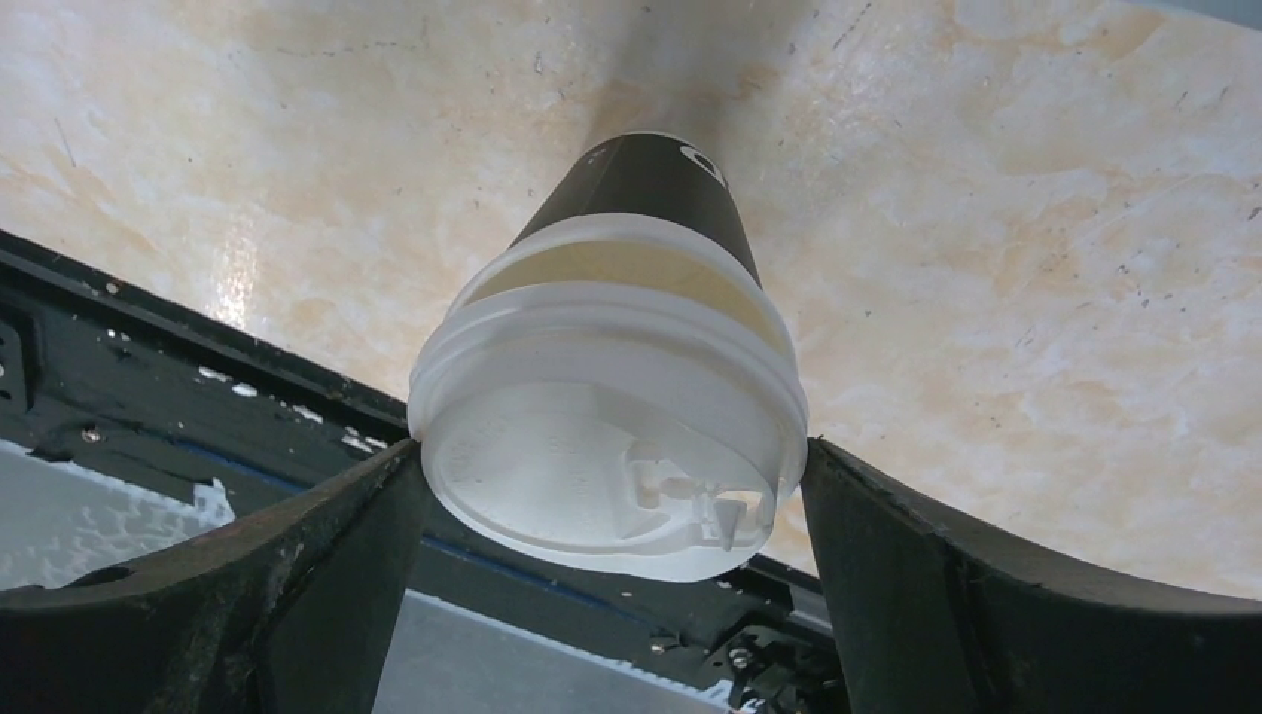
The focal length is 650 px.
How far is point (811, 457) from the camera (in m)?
0.14
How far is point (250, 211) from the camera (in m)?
0.26
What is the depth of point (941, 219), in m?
0.24
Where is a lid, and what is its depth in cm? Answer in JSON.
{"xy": [606, 409], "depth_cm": 11.7}
